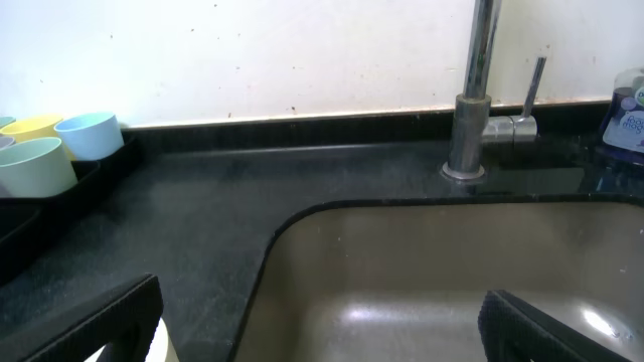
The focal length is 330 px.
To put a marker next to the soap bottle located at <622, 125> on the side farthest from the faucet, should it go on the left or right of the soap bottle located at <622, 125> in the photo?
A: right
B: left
A

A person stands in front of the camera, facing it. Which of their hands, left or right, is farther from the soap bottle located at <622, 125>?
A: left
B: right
B

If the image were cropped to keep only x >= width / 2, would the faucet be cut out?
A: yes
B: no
B

